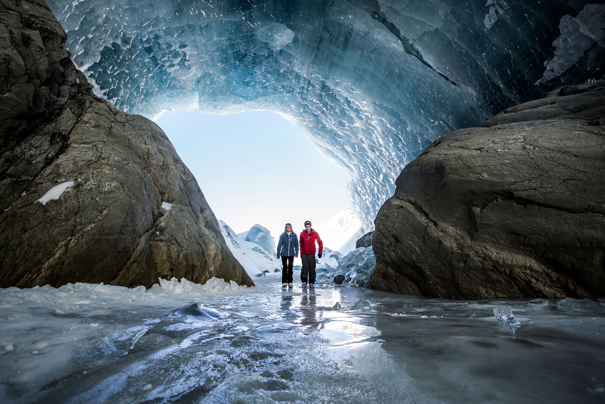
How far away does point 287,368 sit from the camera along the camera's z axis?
4.05 feet

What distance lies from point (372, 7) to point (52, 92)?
8.41 meters

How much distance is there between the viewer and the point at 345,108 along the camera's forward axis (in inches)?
471

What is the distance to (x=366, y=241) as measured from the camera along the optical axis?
49.5 feet

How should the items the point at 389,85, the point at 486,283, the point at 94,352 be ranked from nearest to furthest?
the point at 94,352 < the point at 486,283 < the point at 389,85

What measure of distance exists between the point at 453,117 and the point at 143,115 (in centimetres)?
1122

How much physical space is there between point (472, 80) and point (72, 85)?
9660mm

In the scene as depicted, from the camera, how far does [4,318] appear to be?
162 centimetres

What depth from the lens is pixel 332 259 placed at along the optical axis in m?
24.0

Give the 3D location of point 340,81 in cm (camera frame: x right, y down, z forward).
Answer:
(148, -469, 1095)

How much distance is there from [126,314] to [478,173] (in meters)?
4.76

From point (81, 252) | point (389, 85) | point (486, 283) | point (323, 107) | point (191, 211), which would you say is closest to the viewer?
point (81, 252)

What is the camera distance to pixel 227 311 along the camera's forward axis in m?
2.84

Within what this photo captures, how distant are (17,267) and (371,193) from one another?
580 inches

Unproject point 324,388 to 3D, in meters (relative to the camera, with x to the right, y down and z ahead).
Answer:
(0.08, 0.69, 1.04)

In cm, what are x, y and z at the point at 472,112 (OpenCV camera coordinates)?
(533, -281, 882)

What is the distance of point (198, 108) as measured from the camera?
13.1 m

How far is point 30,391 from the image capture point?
94cm

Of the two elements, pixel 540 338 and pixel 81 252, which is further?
pixel 81 252

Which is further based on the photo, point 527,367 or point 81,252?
point 81,252

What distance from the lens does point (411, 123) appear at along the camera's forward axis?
413 inches

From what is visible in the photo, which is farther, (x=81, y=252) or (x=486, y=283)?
(x=486, y=283)

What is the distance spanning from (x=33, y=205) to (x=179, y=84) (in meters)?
8.85
